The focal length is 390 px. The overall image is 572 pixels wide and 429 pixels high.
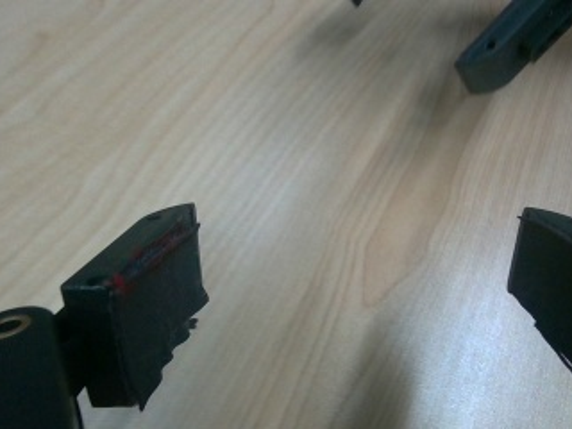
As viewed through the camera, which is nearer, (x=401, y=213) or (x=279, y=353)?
(x=279, y=353)

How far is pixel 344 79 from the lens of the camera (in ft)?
0.688

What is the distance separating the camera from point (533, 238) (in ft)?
0.265

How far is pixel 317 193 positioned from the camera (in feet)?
0.560

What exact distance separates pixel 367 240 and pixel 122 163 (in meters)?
0.115

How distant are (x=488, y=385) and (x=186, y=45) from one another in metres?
0.224

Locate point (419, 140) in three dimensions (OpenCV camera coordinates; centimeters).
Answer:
(6.5, -3.6, 18.5)

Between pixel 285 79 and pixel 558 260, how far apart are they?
0.555ft

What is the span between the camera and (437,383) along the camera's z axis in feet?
0.418

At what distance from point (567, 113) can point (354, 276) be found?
151 mm

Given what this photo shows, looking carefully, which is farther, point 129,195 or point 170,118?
point 170,118

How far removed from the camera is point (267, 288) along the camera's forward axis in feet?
0.487

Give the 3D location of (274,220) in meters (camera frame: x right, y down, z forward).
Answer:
(-0.004, 0.003, 0.164)

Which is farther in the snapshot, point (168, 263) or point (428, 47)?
point (428, 47)

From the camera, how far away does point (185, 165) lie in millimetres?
182

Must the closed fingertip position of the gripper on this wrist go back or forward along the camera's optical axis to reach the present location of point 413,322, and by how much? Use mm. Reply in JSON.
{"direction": "forward", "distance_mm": 26}

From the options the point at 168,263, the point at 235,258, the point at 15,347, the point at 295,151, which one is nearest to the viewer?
the point at 15,347

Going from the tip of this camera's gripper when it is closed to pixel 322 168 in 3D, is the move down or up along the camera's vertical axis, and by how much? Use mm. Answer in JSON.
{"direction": "up", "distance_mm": 28}

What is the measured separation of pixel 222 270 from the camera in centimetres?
15.3

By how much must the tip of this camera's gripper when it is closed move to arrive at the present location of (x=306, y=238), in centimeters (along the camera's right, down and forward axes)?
(-1.1, 0.2, 4.7)

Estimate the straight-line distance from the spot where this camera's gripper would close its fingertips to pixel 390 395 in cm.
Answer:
5.7

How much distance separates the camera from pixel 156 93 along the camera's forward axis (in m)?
0.207

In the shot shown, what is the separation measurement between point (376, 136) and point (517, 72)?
0.070 metres

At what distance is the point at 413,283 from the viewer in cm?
14.7

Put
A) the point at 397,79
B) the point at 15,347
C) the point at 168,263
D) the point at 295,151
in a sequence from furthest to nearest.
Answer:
the point at 397,79
the point at 295,151
the point at 168,263
the point at 15,347

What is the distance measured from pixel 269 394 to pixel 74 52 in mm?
211

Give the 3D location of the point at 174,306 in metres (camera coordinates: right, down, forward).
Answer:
(-0.023, 0.019, 0.084)
